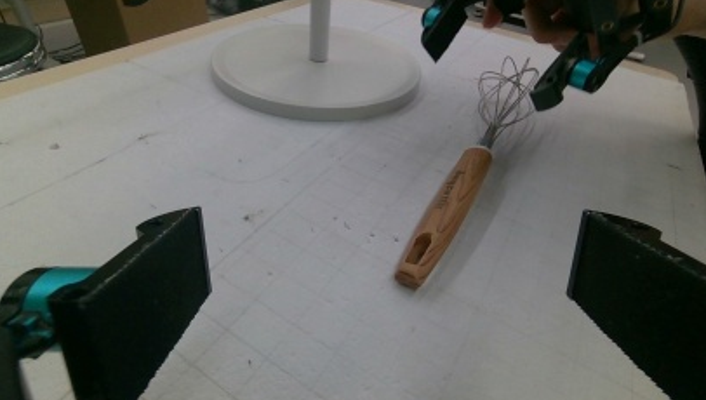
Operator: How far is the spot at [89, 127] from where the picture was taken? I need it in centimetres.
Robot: 28 cm
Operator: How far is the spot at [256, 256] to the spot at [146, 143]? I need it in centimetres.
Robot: 14 cm
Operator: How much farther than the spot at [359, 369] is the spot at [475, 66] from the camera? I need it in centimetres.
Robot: 29 cm
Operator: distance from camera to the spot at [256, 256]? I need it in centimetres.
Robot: 21 cm
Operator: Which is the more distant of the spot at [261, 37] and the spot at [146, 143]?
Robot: The spot at [261, 37]
